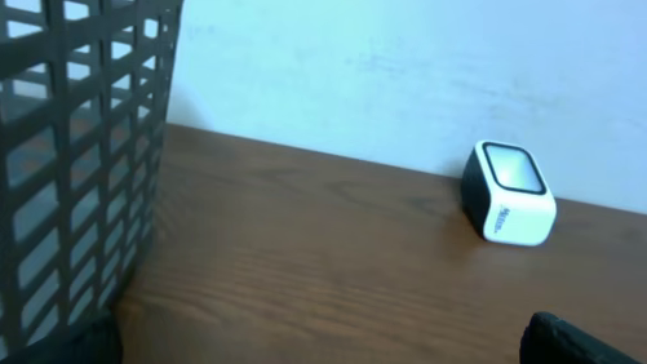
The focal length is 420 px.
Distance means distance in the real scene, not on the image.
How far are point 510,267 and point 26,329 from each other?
0.457 metres

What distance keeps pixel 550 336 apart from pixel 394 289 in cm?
33.2

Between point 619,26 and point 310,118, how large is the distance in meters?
0.412

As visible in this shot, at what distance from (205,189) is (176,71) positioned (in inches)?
7.07

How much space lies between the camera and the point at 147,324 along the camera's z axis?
0.316m

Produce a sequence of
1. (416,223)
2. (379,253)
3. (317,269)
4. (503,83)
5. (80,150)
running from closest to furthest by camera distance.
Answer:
(80,150), (317,269), (379,253), (416,223), (503,83)

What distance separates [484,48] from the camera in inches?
21.37

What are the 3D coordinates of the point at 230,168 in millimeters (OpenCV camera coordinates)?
(-119, -17, 536)

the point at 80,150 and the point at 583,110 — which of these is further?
the point at 583,110

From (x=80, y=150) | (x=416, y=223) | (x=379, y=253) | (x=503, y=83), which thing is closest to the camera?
(x=80, y=150)

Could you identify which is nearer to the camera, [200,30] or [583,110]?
[200,30]

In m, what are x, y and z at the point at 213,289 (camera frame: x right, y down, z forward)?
(-0.095, 0.093, 0.359)

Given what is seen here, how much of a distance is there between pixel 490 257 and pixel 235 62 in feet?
1.306

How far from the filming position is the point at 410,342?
13.87 inches

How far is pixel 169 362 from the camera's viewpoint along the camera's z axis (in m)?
0.293

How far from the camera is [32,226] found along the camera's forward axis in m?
0.153

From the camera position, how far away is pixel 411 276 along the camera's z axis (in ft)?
1.399

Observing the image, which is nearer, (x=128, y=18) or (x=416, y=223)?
(x=128, y=18)

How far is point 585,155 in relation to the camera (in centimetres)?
62.1

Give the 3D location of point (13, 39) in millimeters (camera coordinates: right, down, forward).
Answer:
(-89, -41, 119)

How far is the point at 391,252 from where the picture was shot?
17.97 inches

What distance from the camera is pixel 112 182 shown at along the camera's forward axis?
22.3cm

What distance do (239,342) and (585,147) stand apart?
56.6 cm
